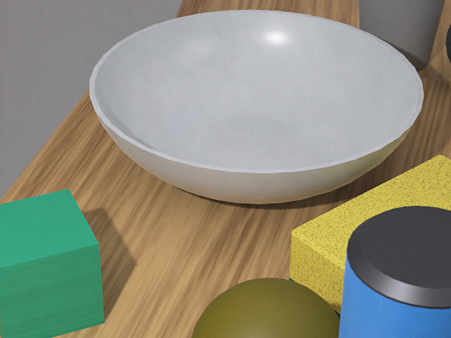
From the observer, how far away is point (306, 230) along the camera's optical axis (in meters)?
0.529

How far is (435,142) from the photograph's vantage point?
667mm

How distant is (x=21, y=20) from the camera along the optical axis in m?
2.226

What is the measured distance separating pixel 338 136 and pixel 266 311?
0.802 ft

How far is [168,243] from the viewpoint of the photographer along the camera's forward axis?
580mm

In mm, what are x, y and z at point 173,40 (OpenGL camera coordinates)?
(-33, 81, -689)

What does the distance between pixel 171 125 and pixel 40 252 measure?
0.190m

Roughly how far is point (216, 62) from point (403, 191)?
18.9 centimetres

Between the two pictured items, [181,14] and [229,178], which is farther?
[181,14]

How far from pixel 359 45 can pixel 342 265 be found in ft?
0.691

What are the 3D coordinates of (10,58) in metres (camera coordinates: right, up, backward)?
(-0.411, 0.212, -2.090)

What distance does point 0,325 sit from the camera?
511 mm

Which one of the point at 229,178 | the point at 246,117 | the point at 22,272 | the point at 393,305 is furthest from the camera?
the point at 246,117

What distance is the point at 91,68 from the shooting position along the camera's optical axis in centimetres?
205.8

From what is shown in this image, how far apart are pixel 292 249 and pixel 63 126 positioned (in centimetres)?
20.7

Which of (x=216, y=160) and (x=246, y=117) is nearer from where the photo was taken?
(x=216, y=160)

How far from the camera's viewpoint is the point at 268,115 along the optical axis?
0.684m

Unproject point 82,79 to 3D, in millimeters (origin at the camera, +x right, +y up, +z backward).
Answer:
(-265, 165, -2021)

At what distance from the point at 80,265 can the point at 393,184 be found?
169 mm

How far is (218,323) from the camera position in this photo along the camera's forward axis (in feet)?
1.437

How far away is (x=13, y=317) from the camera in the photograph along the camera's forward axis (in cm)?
50.2

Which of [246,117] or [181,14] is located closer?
[246,117]

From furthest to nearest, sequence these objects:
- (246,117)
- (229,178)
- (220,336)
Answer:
1. (246,117)
2. (229,178)
3. (220,336)
